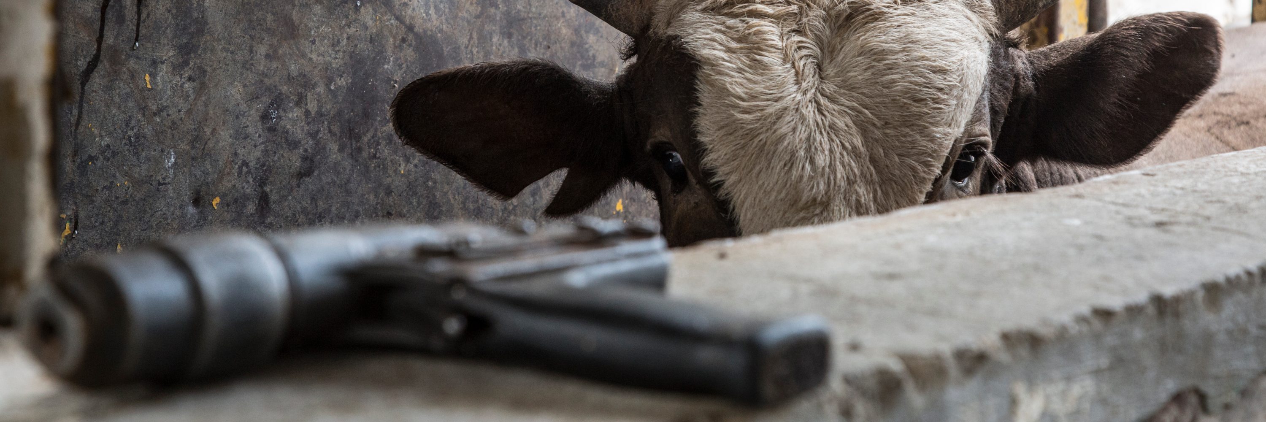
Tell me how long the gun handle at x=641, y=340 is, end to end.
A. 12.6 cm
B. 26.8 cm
A
